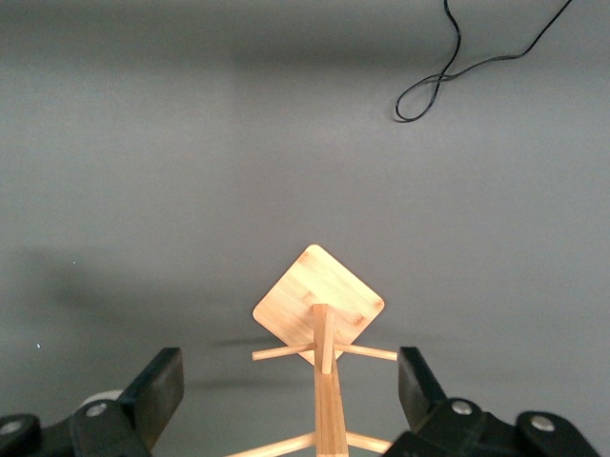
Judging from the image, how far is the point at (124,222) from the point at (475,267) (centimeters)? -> 57.8 centimeters
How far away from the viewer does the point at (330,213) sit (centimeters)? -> 59.4 centimeters
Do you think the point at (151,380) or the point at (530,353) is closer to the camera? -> The point at (151,380)
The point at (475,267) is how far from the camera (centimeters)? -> 60.8 centimeters
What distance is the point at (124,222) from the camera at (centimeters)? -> 59.2 centimeters
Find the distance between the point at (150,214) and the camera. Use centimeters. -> 59.1 centimeters
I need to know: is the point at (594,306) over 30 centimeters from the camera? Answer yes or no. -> Yes
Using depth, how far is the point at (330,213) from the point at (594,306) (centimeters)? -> 47.7 centimeters
